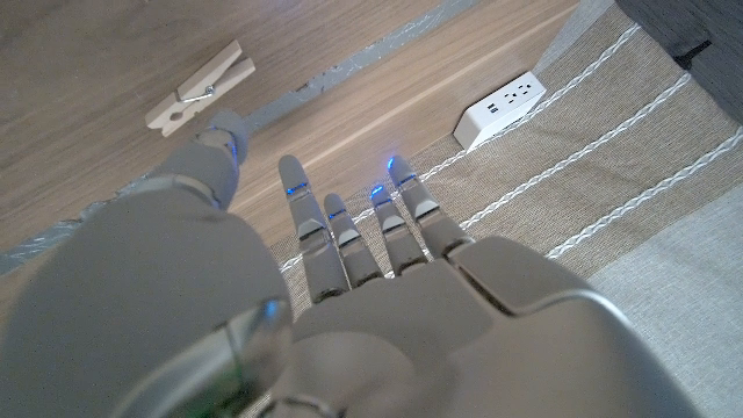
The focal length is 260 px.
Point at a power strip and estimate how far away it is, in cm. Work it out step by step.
Pixel: (509, 103)
Edge pixels: (489, 96), (507, 124)
Size in the image = √((507 - 489)² + (124 - 96)²) = 33 px
Real size ≈ 6.0 cm
Distance = focal length × real size / size in the image = 260 × 6.0 / 33 = 47.3 cm
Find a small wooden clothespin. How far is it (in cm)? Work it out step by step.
Pixel: (221, 74)
Edge pixels: (157, 128), (235, 62)
Size in the image = √((235 - 157)² + (128 - 62)²) = 102 px
Real size ≈ 6.3 cm
Distance = focal length × real size / size in the image = 260 × 6.3 / 102 = 16.1 cm
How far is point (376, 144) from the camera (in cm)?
38.0
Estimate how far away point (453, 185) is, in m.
0.484
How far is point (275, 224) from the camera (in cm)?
39.4
